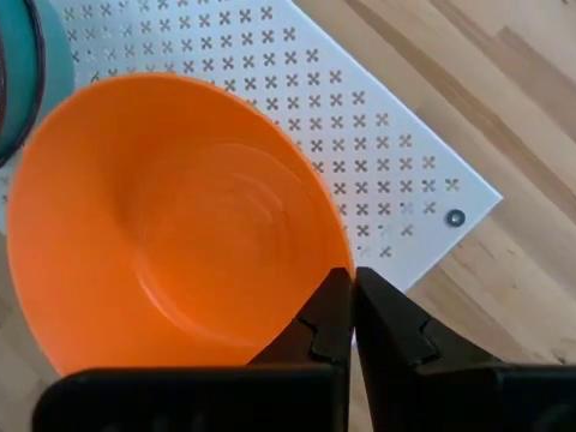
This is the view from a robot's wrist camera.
Which would the camera see as farther away: point (x=157, y=109) or point (x=527, y=303)?
Answer: Point (x=527, y=303).
From the camera's point of view, which is nearer: point (x=325, y=99) or point (x=249, y=325)?
Answer: Point (x=249, y=325).
Estimate how far from the lens point (x=399, y=202) is.
Answer: 19.8 centimeters.
I'm checking: point (x=526, y=337) further than 46 centimeters from the camera?
Answer: No.
